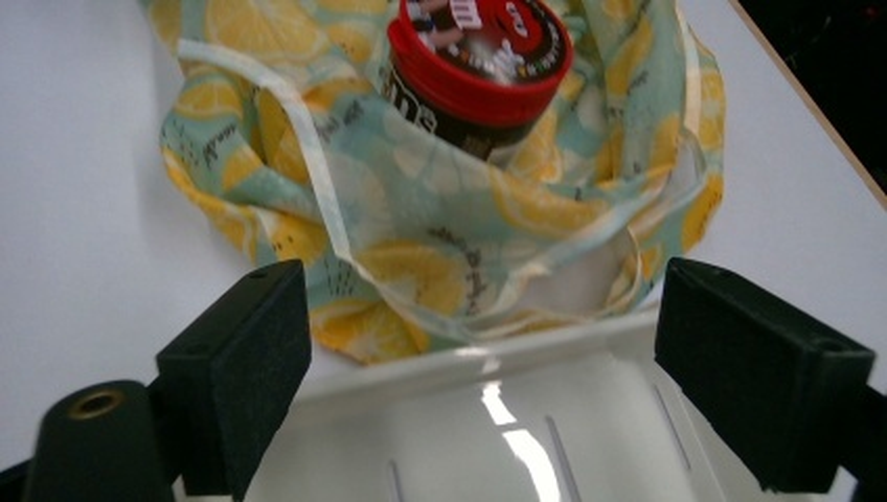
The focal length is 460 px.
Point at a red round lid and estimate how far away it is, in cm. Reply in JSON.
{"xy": [482, 51], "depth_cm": 14.8}
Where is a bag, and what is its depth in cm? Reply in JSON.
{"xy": [425, 233], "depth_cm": 15.7}
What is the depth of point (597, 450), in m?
0.181
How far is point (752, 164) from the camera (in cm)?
30.0
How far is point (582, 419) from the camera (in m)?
0.184
